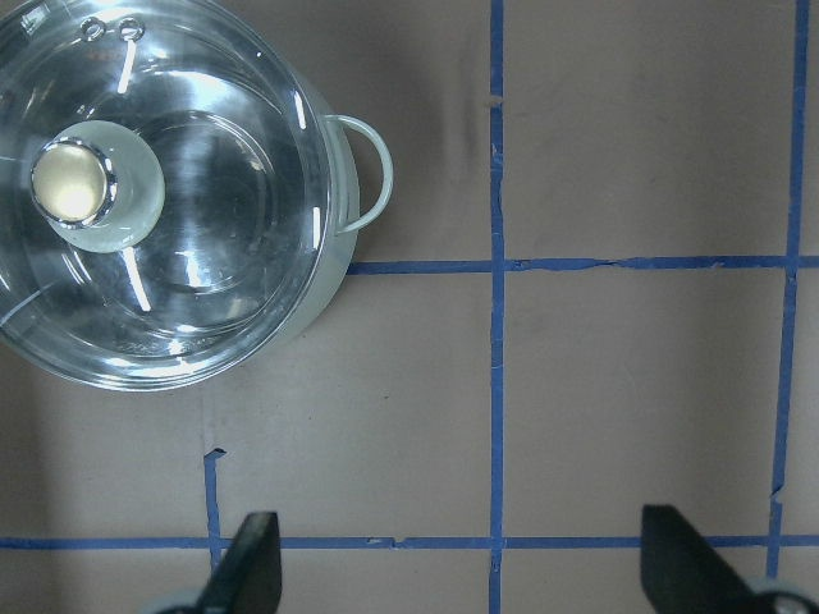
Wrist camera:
Would moving the gripper 15 inches in its pointing direction leave it still before the lid seen at (x=174, y=83)?
[A] Yes
[B] No
Answer: [B]
Which side of the fingers is the lid seen at (x=174, y=83) on, and how far over?
[A] left by 6.4 inches
[B] right by 6.4 inches
Answer: [A]
camera image wise should i go up or down to be aiming at the lid seen at (x=174, y=83)
[A] up
[B] down
Answer: [A]
